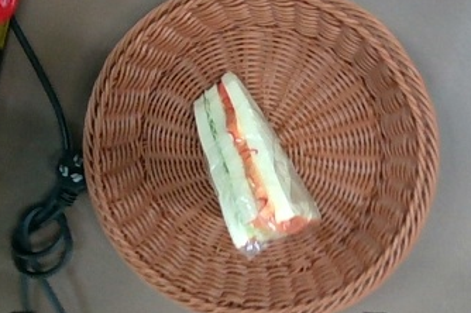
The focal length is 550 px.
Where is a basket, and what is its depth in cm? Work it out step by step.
Position in the image: (336, 85)
Opposite edges: (85, 151), (437, 151)
Apparent size = 437 - 85 = 352 px
True size ≈ 28.9 cm
Distance = focal length * true size / apparent size = 550 * 28.9 / 352 = 45.2 cm
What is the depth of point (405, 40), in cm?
46.6
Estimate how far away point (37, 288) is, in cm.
55.7
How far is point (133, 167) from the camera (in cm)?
49.9
